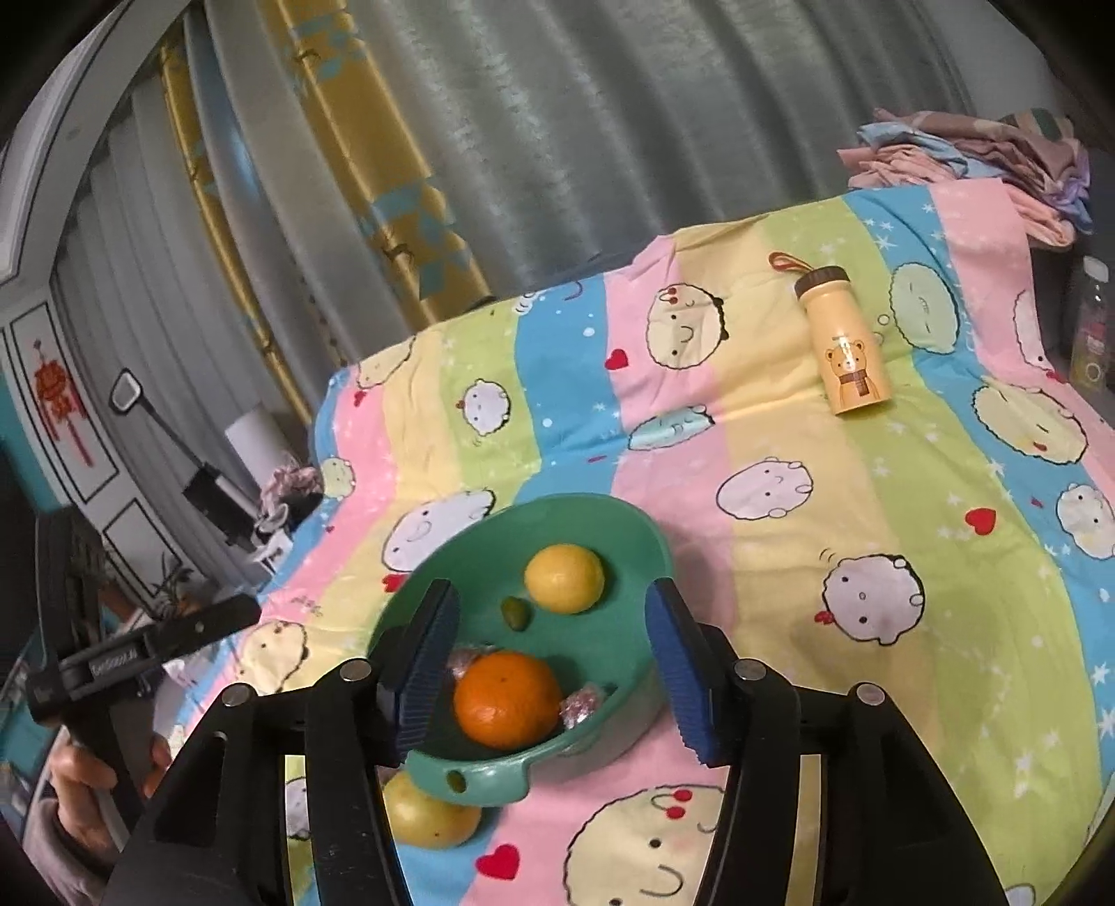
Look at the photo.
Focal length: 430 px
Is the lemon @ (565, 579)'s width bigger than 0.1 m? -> No
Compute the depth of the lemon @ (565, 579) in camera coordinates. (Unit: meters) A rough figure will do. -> 0.30 m
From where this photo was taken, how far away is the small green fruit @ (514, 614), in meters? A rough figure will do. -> 0.32 m
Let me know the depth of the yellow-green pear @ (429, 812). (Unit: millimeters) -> 170 mm
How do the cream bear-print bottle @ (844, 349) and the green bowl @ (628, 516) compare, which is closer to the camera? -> The green bowl
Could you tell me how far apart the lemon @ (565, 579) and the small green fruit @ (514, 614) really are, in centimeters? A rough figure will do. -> 6 cm
